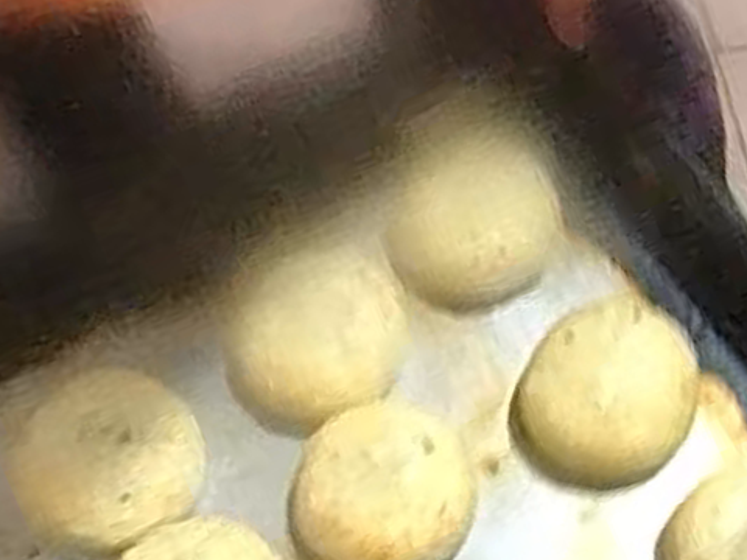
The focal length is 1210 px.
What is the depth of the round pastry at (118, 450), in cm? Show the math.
Opposite edges: (6, 462), (207, 462)
Real size ≈ 7.4 cm
Size in pixels = 207 - 6 = 201 px
Depth = focal length · real size / size in pixels = 1210 · 7.4 / 201 = 44.5 cm
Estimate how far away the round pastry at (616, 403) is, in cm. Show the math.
Opposite edges: (612, 293), (612, 490)
Real size ≈ 7.5 cm
Size in pixels = 490 - 293 = 197 px
Depth = focal length · real size / size in pixels = 1210 · 7.5 / 197 = 46.1 cm
